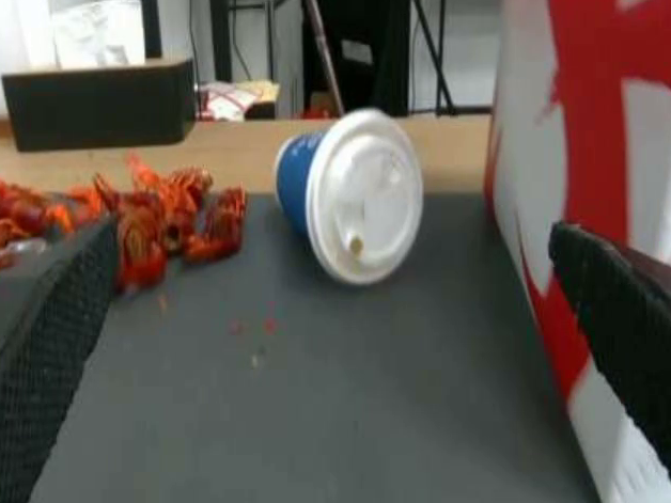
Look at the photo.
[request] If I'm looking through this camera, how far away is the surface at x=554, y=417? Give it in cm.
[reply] Roughly 27.5 centimetres
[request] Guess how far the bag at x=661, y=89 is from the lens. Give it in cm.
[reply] Roughly 18.3 centimetres
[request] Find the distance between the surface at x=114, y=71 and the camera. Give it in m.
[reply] Roughly 0.621 metres
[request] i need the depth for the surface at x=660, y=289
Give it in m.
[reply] Roughly 0.097 metres
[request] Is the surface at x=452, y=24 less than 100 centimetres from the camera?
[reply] No
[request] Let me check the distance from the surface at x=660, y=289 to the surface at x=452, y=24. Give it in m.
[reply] Roughly 2.776 metres
